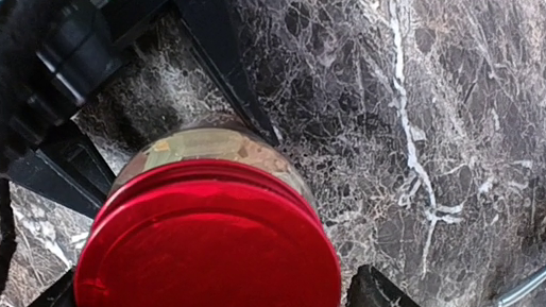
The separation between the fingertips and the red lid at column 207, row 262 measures 3 centimetres.
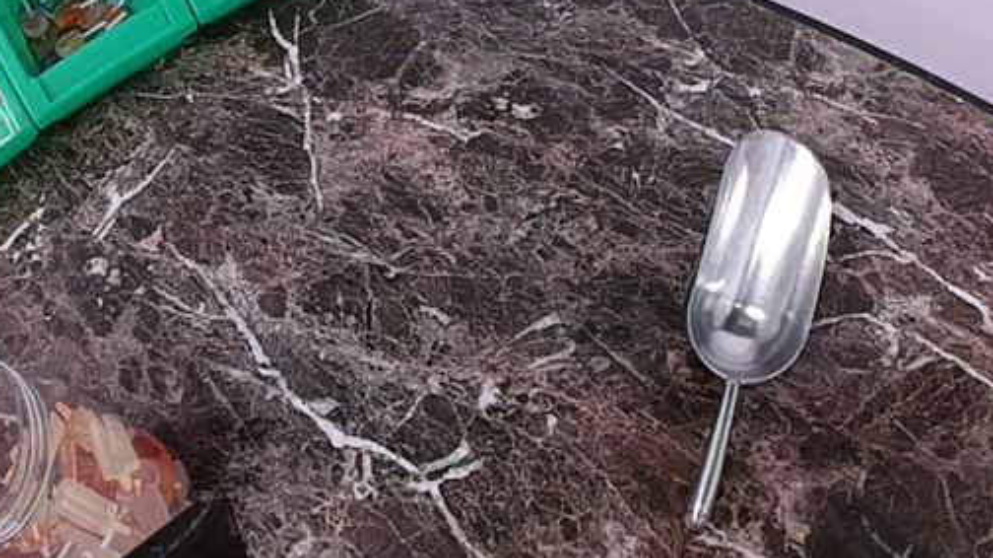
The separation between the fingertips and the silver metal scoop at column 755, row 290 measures 21 centimetres.
